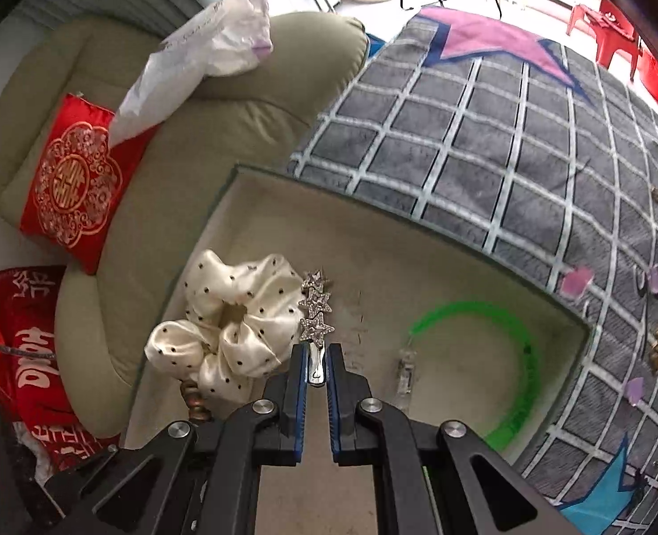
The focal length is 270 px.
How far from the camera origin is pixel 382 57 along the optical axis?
185 mm

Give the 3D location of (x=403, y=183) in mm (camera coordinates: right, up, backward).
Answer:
(44, 50, -152)

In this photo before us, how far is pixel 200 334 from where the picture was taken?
0.443 feet

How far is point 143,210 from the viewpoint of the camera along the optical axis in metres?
0.406

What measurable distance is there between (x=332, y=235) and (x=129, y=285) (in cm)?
41.9

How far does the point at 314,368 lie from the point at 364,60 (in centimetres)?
44.7

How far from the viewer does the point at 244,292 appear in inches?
5.32

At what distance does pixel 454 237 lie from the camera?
10.5 cm

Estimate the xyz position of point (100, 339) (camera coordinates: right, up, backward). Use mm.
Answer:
(-452, -136, -390)

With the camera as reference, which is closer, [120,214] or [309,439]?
[309,439]

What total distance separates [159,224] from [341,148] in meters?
0.345

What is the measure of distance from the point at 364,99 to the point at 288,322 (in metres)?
0.167

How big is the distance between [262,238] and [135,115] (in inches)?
18.79

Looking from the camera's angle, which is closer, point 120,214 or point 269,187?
point 269,187

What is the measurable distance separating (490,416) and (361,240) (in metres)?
0.114

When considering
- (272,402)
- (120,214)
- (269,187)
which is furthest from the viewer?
(120,214)

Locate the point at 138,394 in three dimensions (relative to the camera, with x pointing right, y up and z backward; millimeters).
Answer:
(-144, -95, -154)

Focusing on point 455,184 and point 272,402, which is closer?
point 272,402

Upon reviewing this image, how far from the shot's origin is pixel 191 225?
1.150 feet

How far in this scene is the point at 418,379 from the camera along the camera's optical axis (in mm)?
121

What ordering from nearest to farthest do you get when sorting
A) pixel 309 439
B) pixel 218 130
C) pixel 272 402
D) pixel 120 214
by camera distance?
pixel 272 402
pixel 309 439
pixel 218 130
pixel 120 214

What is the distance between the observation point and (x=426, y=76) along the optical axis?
0.549 feet

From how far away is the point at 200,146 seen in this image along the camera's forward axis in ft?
1.217
